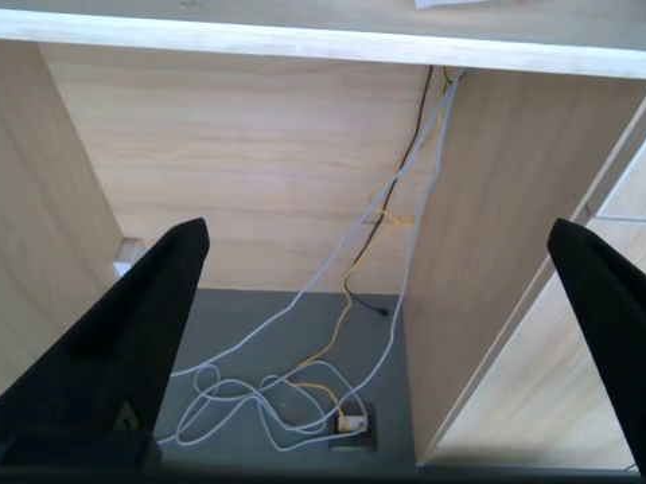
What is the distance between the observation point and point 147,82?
34.04 inches

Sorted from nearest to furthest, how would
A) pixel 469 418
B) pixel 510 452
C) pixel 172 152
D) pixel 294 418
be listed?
1. pixel 469 418
2. pixel 510 452
3. pixel 172 152
4. pixel 294 418

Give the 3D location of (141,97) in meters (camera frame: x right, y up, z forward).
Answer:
(-0.340, 0.274, 0.889)

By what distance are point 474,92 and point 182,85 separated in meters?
0.525

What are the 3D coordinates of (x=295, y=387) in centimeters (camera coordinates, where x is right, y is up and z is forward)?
(-6.4, -36.2, 111.9)

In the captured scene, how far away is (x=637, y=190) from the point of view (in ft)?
1.097

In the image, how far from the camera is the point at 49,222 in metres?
0.879

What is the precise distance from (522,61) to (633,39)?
0.070 meters

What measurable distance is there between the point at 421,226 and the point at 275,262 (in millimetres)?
404

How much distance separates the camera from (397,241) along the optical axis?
111.4cm

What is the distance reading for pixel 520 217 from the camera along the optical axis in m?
0.520

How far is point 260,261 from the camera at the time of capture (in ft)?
3.984

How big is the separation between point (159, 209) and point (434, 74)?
0.690m

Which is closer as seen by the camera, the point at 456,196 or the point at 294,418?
the point at 456,196

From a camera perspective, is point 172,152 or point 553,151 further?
point 172,152

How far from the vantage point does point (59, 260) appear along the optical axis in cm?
91.0

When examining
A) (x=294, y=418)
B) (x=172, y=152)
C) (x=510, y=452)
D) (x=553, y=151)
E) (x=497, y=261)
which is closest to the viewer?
(x=553, y=151)

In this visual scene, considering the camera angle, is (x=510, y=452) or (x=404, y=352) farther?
(x=404, y=352)

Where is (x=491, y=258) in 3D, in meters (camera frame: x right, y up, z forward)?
(0.230, -0.024, 0.600)

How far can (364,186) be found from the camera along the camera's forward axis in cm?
100.2

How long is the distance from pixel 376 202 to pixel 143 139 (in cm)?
50.7

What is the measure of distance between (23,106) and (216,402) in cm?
73.1

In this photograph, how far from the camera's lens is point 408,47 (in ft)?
0.867
